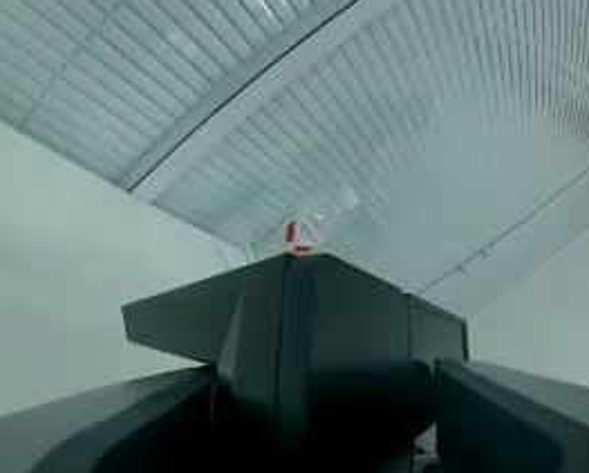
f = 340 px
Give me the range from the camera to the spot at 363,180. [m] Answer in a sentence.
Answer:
It's 0.644 meters away.
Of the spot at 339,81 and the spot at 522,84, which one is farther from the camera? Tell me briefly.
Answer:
The spot at 522,84, I'd say.
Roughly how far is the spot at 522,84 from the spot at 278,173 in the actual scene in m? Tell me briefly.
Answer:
About 0.543 meters, straight-line.
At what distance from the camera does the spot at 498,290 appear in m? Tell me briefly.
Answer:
1.845 meters, roughly.
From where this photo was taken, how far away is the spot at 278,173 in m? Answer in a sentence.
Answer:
That's 0.557 meters.
